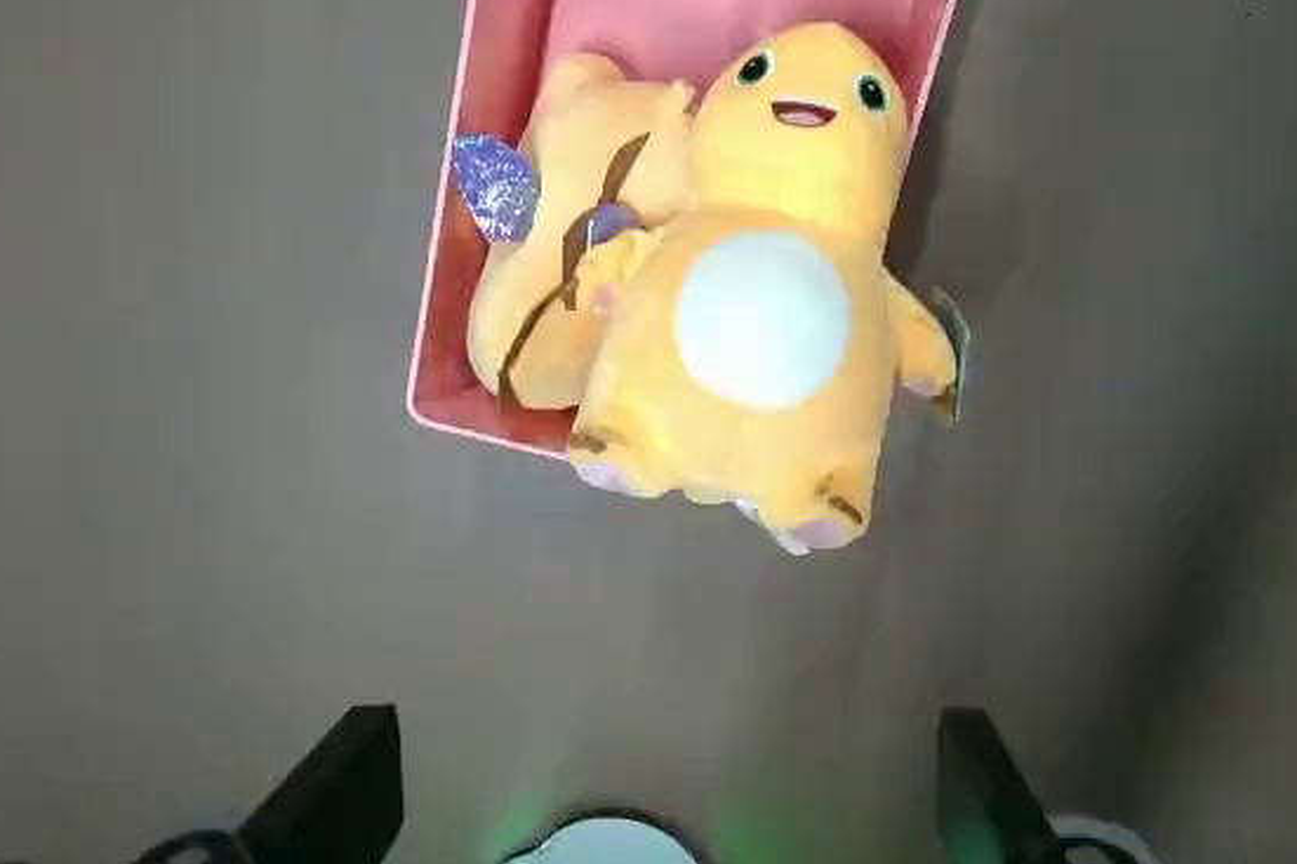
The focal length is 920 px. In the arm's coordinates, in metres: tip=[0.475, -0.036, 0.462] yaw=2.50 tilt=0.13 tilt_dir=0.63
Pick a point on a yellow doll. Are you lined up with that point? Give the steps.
Yellow doll: at (763, 333)
Where the gripper would land: (736, 405)
Offset right in the picture ≈ 0.011 m
Offset up in the picture ≈ 0.030 m
Picture right, in the arm's axes = (cos(yaw), sin(yaw)) = (cos(2.50), sin(2.50)) = (-0.801, 0.598)
Picture up, in the arm's axes = (-sin(yaw), cos(yaw)) = (-0.598, -0.801)
Move = offset right * picture right + offset up * picture up = 0.011 * (-0.801, 0.598) + 0.030 * (-0.598, -0.801) = (-0.027, -0.017) m
New position = tip + move = (0.475, -0.036) + (-0.027, -0.017) = (0.448, -0.053) m
Length of the move = sqrt((-0.027)^2 + (-0.017)^2) = 0.032 m
Lined up (within 0.02 m)? 0.032 >= 0.02, so no
